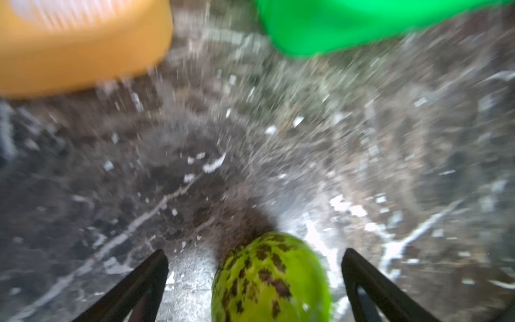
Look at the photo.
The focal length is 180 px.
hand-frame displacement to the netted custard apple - 0.9 cm right / 0.8 cm down / 0.6 cm back
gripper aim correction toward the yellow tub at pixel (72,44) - 8.8 cm left / 9.4 cm up
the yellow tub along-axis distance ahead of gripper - 3.9 cm
